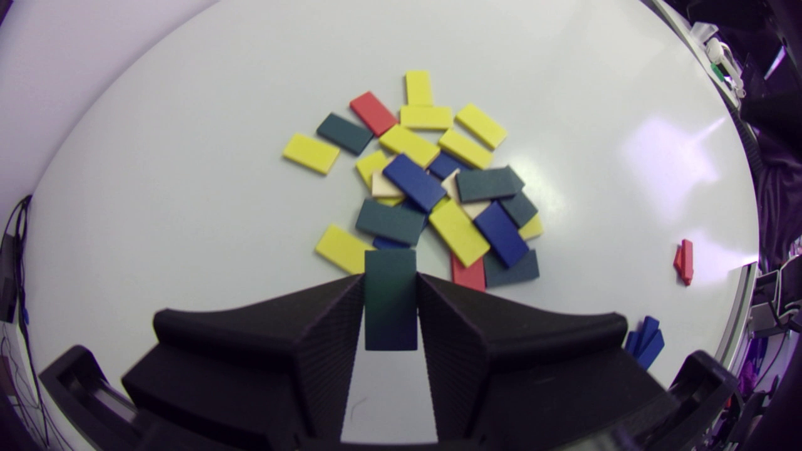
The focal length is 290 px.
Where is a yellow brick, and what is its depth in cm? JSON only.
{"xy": [341, 248], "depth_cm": 18.6}
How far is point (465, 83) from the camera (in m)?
0.24
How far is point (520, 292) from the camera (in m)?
0.18
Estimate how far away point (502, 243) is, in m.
0.18
